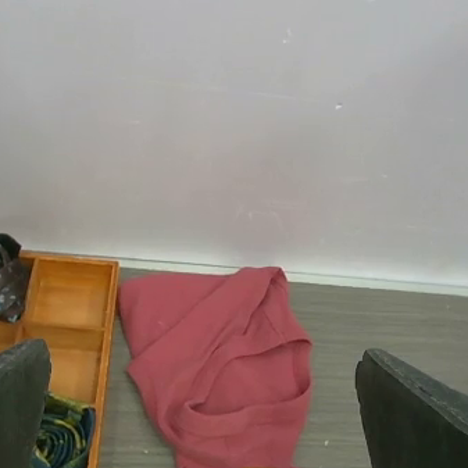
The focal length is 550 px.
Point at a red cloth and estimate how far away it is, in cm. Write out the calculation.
Position in the image: (217, 365)
Opposite edges: (134, 385), (312, 374)
Size in pixels = √((312 - 134)² + (385 - 374)²) = 178 px
Physical size ≈ 19.0 cm
Distance = focal length × physical size / size in pixels = 550 × 19.0 / 178 = 58.7 cm
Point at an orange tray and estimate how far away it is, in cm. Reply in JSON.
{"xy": [78, 289], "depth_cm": 62.2}
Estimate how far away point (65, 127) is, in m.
0.53
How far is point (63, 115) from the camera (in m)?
0.52
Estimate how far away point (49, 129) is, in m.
0.54
